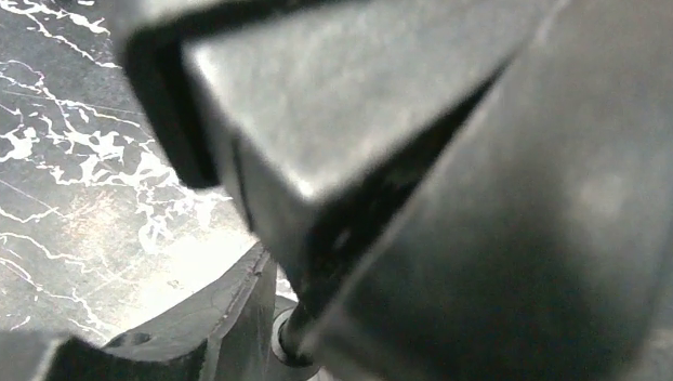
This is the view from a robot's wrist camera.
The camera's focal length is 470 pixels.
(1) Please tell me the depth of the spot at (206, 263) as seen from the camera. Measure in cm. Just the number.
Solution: 29.7
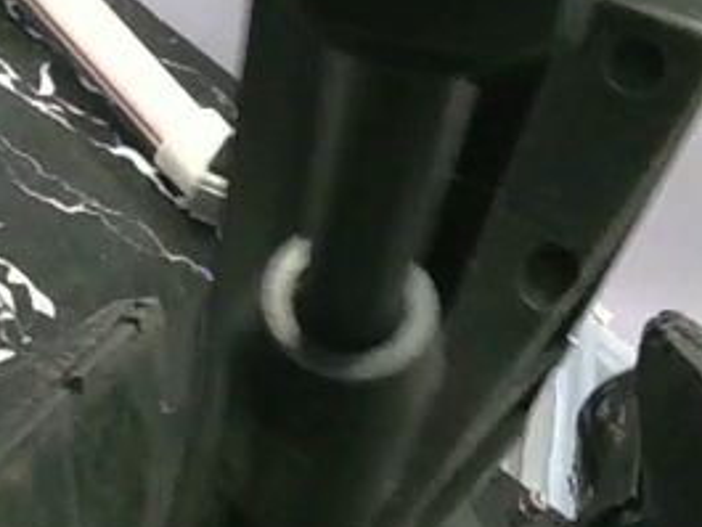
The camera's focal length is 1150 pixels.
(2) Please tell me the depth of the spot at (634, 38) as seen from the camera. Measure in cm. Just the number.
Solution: 14.7
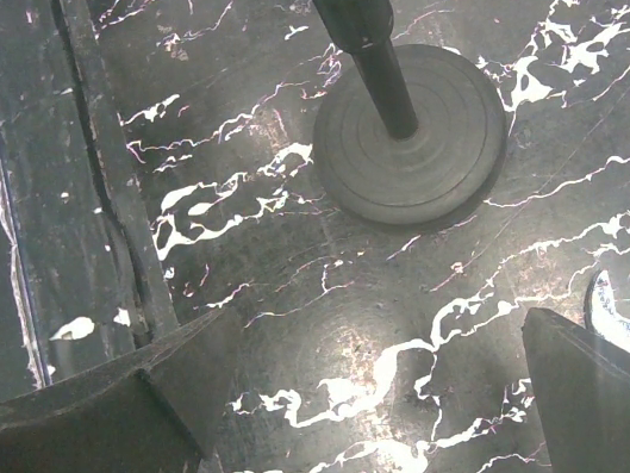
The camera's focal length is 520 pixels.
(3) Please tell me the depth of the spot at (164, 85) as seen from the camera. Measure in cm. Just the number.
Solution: 36.0
